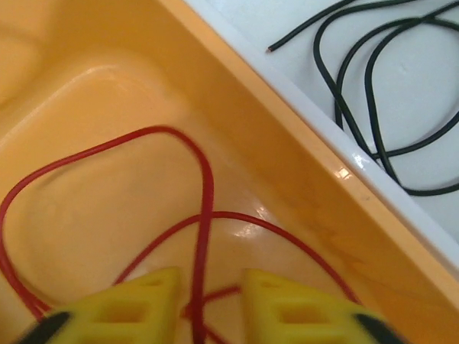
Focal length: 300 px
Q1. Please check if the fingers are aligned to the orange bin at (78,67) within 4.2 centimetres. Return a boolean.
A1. False

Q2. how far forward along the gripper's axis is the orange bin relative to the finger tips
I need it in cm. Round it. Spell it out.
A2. Nine centimetres.

